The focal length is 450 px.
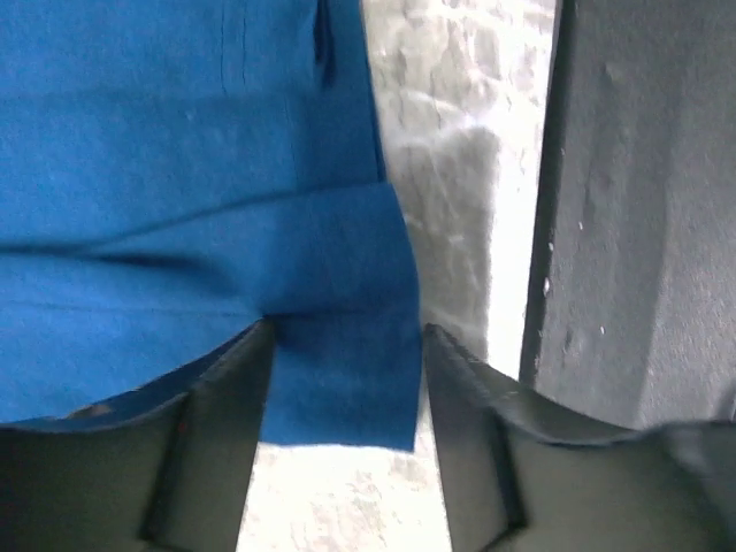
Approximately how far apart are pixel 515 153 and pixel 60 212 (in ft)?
0.500

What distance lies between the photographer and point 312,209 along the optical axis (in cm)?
14.1

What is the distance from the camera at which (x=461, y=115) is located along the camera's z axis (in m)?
0.133

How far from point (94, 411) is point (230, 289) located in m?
0.079

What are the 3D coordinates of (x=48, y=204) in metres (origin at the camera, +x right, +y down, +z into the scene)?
(-0.110, -0.026, 0.154)

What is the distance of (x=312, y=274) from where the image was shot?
145mm

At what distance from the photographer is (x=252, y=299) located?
0.151 metres

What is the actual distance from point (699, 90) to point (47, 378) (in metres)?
0.233

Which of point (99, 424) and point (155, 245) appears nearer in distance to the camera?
point (99, 424)

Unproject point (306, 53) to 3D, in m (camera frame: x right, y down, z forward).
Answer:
(-0.017, -0.064, 0.127)

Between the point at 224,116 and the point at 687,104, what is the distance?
13.3cm

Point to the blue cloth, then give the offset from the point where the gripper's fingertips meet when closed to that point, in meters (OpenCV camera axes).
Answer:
(345, 380), offset (-0.001, 0.017, 0.006)

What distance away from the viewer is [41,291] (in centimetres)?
15.6

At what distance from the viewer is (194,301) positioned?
153 millimetres

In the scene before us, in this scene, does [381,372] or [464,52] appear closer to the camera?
[464,52]

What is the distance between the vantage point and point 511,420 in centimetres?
7.2

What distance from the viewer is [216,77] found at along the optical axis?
13.2 cm

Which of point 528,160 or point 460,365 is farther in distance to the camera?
point 528,160
